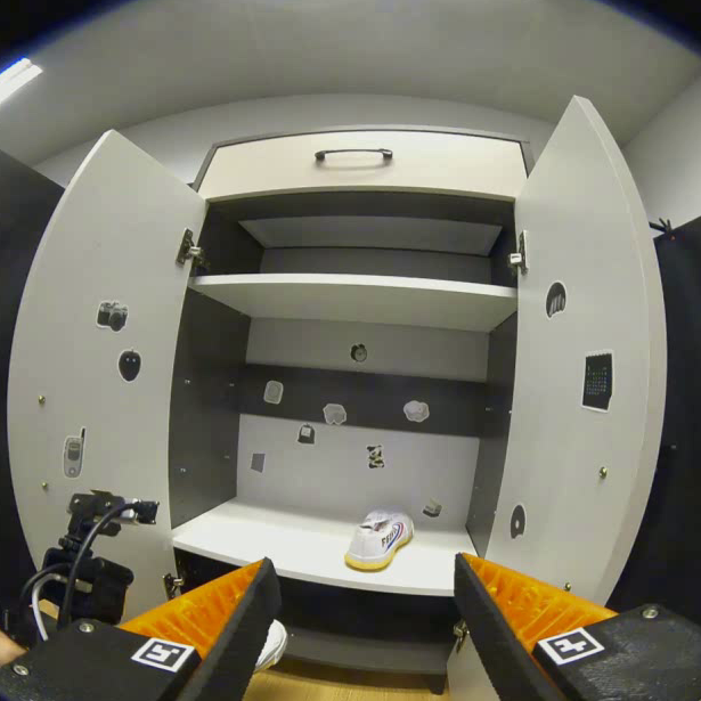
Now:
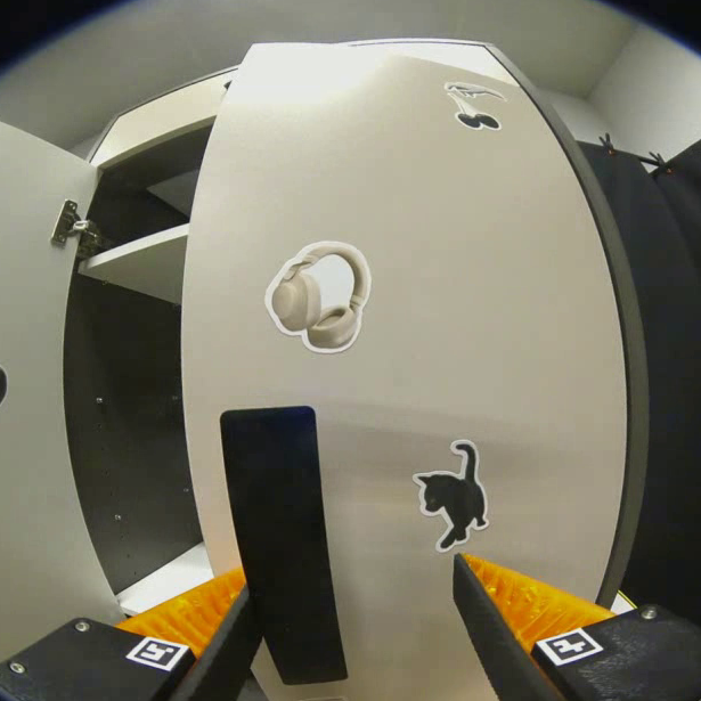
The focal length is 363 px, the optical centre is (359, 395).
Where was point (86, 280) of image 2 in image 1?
[192, 293]
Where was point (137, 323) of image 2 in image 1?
[220, 326]
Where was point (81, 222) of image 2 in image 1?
[195, 248]
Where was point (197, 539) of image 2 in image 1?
[231, 496]
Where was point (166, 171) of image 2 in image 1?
[259, 213]
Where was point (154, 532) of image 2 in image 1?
[200, 486]
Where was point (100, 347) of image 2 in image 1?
[196, 344]
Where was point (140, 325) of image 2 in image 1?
[222, 328]
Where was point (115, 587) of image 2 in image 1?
[172, 524]
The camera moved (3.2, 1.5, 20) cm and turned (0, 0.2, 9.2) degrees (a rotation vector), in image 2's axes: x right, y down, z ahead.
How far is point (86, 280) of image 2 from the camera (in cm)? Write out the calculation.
Match in image 1: (192, 293)
Lens distortion: too large to triangulate
Estimated depth ≈ 32.6 cm
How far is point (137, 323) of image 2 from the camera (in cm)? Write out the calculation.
Match in image 1: (220, 326)
Lens distortion: too large to triangulate
Estimated depth ≈ 43.6 cm
